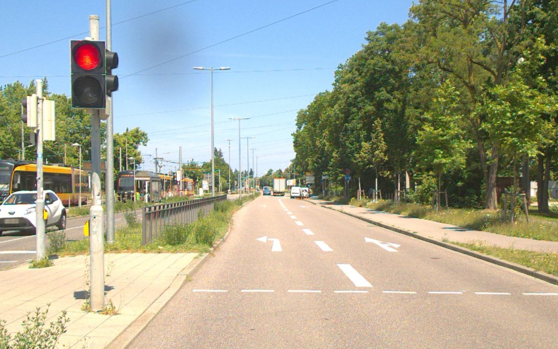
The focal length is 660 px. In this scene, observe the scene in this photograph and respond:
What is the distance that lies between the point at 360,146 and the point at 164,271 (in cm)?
4901

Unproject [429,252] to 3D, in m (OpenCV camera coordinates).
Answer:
(3.68, 1.80, 16.08)

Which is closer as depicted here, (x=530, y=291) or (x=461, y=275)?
(x=530, y=291)

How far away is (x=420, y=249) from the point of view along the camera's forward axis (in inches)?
662

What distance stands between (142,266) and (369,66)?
163ft

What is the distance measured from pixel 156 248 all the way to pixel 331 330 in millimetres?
8337

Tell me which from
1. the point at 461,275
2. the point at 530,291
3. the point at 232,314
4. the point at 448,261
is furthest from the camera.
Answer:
the point at 448,261

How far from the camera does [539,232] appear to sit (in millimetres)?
18824

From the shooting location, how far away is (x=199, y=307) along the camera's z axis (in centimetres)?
830

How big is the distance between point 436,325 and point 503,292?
2831 millimetres

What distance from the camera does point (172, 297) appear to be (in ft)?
29.5

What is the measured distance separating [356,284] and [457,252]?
251 inches

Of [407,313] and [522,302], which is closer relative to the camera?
[407,313]

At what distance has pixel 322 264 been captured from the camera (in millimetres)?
13164

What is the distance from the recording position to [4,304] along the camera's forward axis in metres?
8.10

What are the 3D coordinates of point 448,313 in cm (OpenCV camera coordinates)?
(210, 163, 813)

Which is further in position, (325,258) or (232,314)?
(325,258)

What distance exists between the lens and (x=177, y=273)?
10784mm

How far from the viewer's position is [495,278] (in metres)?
11.3

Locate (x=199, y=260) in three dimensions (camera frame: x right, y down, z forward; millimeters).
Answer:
(-1535, 1591, 12808)

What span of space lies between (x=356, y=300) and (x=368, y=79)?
52.0m

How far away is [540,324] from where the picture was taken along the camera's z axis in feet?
24.7

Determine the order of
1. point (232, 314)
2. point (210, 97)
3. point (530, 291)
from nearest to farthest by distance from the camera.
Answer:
point (232, 314) → point (530, 291) → point (210, 97)
